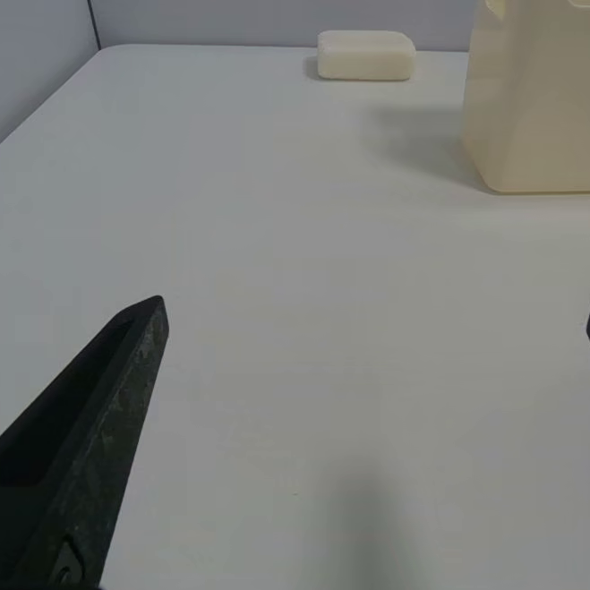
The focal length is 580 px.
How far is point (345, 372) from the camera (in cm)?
25.6
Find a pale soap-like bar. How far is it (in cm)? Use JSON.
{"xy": [366, 55], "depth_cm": 49.6}
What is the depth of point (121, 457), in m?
0.093
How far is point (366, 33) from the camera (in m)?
0.519
